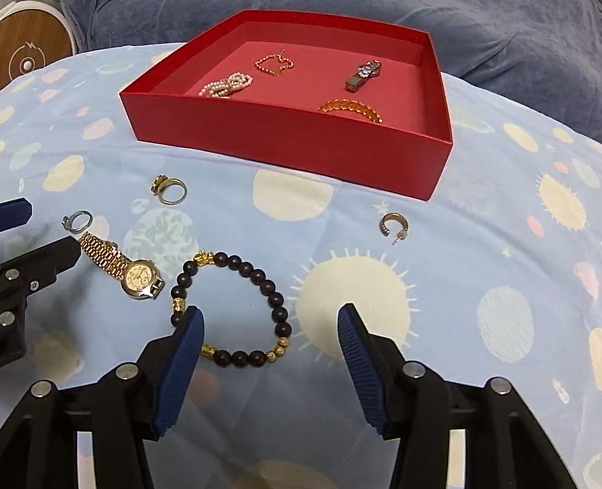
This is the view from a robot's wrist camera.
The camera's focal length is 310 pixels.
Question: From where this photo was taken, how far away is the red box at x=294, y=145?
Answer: 19.2 cm

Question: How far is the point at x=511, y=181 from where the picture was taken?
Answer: 21.6 cm

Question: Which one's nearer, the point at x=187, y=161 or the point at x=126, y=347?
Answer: the point at x=126, y=347

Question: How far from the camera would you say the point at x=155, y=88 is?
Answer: 22.9 cm

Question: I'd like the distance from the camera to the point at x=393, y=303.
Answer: 15.8 cm

